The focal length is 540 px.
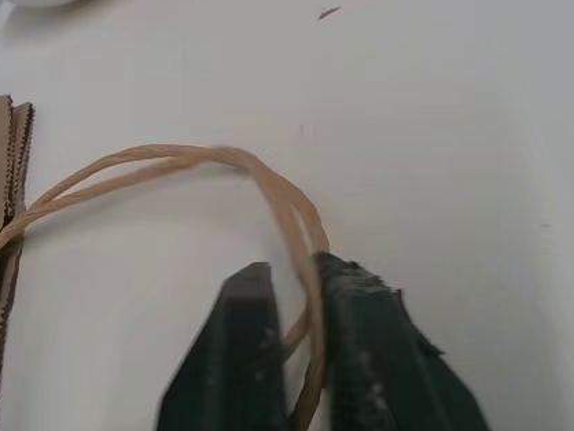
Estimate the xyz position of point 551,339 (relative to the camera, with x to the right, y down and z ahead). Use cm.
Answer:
(4.8, 2.3, 10.0)

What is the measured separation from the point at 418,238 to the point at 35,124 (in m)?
0.148

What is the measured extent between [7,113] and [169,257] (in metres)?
0.095

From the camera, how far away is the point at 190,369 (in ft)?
0.232

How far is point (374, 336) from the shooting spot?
7.2 cm

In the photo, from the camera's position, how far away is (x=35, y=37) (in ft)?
0.772

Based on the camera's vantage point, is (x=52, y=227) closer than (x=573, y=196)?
No

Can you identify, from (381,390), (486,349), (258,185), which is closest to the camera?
(381,390)

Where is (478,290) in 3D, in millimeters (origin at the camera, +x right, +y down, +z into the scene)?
(38, 15, 109)

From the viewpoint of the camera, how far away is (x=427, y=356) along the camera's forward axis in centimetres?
7.3

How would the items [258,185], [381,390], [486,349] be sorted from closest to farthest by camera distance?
[381,390] < [486,349] < [258,185]

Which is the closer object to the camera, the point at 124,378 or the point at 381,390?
the point at 381,390

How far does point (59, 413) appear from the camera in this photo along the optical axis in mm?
116

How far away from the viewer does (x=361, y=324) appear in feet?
0.245

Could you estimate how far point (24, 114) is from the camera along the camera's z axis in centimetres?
19.2

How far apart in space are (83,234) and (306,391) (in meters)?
0.086

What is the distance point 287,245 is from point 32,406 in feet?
0.230

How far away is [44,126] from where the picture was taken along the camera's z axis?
0.192 meters

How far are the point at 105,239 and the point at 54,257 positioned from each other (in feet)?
0.055

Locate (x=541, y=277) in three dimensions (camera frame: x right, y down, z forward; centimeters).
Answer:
(4.9, 1.2, 10.7)

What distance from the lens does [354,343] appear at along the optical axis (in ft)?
0.232
